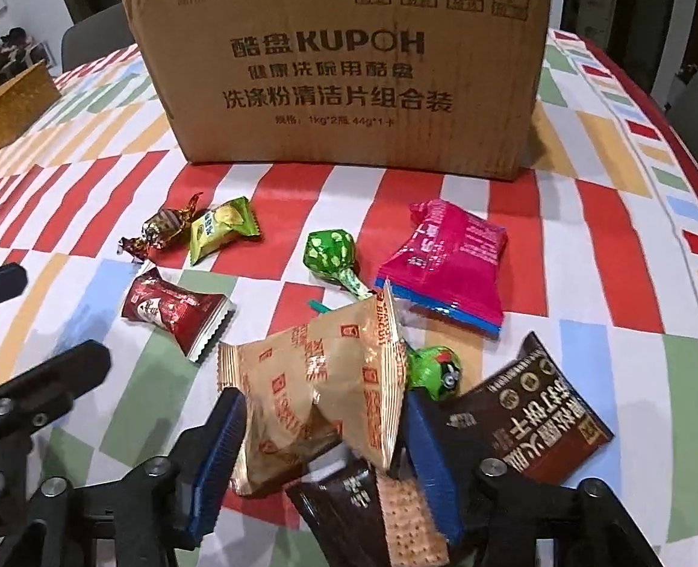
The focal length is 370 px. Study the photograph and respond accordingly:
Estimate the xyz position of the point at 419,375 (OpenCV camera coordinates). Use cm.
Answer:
(2.6, 3.3, 13.2)

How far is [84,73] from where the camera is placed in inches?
22.00

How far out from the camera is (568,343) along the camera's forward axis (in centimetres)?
15.6

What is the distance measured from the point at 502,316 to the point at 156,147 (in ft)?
0.995

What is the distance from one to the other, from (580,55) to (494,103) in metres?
0.392

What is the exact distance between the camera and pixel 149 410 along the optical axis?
15.1cm

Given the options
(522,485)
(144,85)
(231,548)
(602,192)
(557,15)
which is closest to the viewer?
(522,485)

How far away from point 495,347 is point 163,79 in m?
0.244

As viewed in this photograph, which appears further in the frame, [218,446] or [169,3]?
[169,3]

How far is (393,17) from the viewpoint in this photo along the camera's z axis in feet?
0.472

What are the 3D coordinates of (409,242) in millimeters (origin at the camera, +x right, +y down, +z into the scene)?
(26, -18, 158)

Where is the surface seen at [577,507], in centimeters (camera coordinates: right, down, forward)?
(5.5, 5.1, 6.3)

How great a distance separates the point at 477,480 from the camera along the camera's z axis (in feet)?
0.236

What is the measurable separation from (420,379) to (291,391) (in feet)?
0.154

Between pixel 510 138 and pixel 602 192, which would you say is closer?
pixel 510 138

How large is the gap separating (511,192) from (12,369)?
347mm

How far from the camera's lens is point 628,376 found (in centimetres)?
14.1

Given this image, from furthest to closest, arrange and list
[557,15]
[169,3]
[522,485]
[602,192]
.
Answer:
[557,15] > [602,192] > [169,3] > [522,485]

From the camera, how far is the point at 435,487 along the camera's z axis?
0.080 meters

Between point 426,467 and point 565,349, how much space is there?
0.352ft

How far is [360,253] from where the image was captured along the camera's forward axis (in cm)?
19.4

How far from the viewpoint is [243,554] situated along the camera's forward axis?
0.375ft

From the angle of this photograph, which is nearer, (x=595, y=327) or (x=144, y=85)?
(x=595, y=327)
